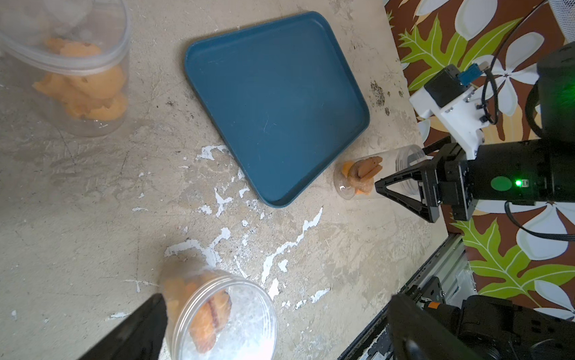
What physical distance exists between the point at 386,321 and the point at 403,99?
1.571 ft

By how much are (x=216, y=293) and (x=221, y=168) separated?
0.542 ft

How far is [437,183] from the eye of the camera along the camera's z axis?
0.252 metres

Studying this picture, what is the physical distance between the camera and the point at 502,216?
58.3 cm

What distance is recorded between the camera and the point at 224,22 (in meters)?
0.309

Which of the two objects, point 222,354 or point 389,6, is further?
point 389,6

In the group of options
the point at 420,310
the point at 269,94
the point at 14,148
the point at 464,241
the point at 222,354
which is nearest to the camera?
the point at 420,310

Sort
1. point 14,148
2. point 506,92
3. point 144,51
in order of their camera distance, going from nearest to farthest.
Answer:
point 14,148 → point 144,51 → point 506,92

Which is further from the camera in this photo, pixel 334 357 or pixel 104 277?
pixel 334 357

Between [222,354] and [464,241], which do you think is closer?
[222,354]

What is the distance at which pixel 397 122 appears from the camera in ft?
1.817

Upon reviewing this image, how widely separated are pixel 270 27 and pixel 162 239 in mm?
318

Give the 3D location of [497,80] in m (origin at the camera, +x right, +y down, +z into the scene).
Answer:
(0.478, -0.213, 0.538)

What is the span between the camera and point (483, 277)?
0.638 meters

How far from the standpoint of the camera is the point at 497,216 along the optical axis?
59.0cm

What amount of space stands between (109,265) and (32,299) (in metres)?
0.050

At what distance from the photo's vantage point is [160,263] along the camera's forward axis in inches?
8.69

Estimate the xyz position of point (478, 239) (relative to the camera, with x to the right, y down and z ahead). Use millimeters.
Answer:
(510, 149, 631)

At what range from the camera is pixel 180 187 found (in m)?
0.243

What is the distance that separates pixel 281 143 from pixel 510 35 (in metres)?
0.564

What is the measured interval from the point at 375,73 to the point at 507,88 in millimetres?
295

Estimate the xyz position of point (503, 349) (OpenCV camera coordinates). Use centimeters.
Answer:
(31.0, 22.8, 33.9)

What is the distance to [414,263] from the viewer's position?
50.0cm
